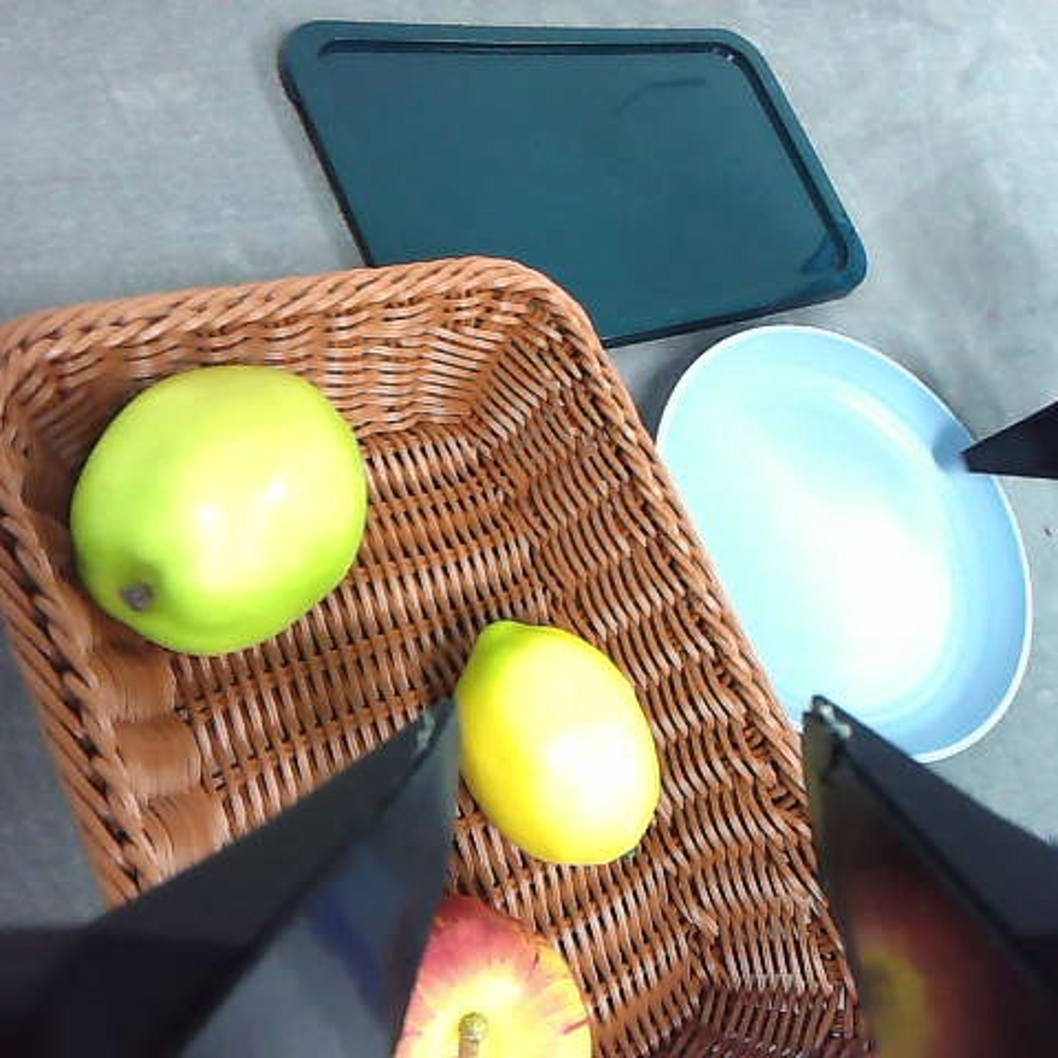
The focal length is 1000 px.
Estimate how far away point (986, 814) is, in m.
0.10
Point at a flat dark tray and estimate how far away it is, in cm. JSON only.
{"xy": [574, 166], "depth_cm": 46.7}
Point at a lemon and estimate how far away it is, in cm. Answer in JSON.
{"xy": [556, 739], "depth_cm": 28.9}
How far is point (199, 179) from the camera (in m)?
0.38
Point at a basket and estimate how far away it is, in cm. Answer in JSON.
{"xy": [574, 375], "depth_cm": 35.5}
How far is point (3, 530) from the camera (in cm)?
24.7
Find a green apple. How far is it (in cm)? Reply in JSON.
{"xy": [221, 508], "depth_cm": 25.4}
